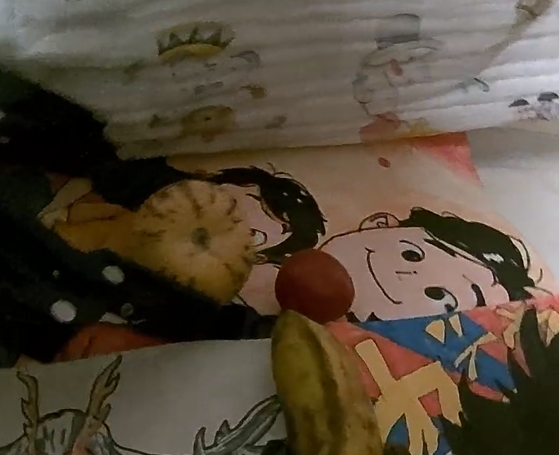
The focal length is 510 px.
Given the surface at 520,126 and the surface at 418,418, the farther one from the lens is the surface at 520,126.
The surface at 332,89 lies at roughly 27.0cm from the camera.
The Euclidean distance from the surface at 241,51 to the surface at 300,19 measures 3.2cm.
